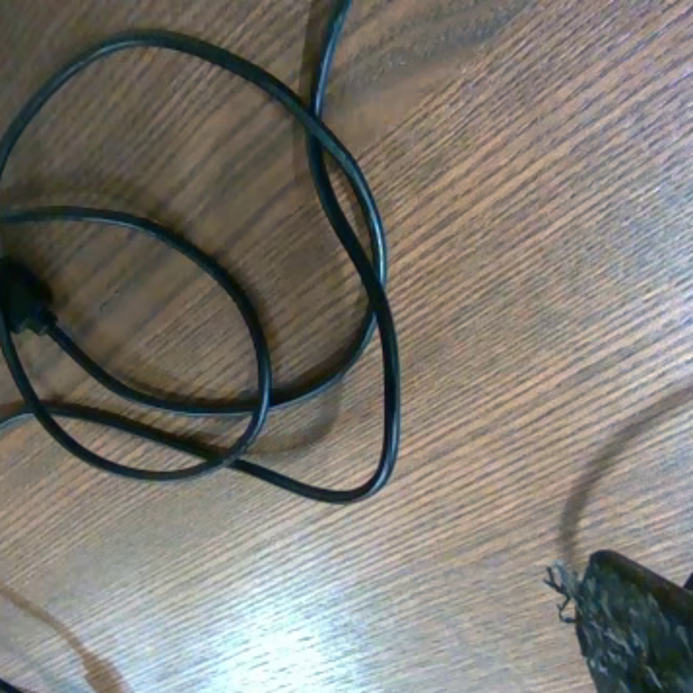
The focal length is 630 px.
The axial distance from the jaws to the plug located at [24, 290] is 0.093 meters.
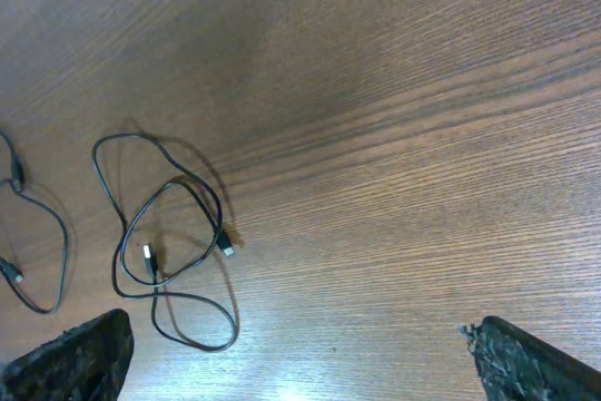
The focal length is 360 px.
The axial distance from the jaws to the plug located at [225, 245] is 0.191 meters.
